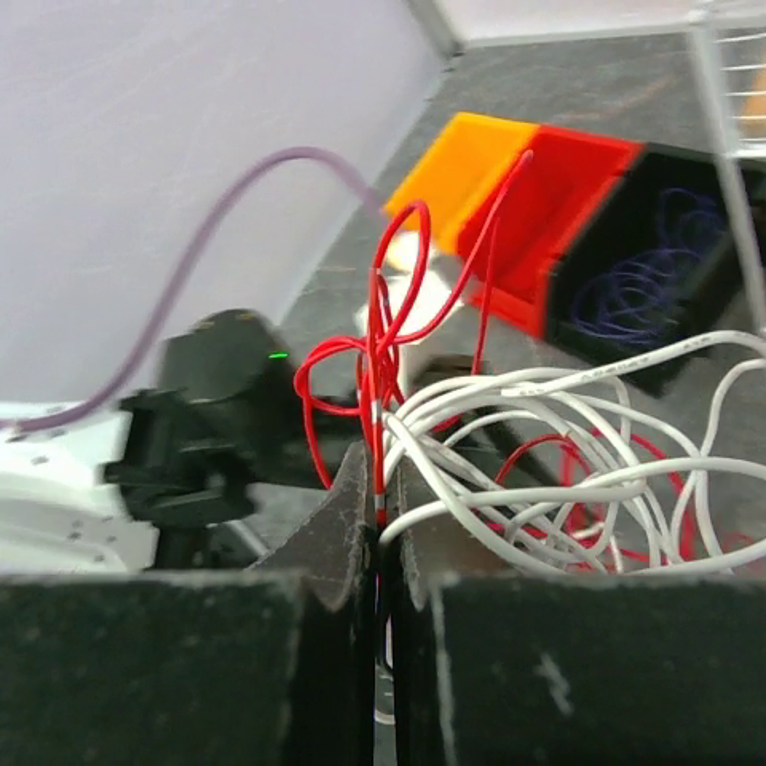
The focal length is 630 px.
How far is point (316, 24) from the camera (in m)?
0.816
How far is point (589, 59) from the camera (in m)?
0.727
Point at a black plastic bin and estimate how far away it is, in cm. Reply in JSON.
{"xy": [619, 232], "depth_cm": 53.0}
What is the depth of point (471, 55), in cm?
87.6
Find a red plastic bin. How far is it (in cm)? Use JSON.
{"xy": [562, 187], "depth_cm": 63.3}
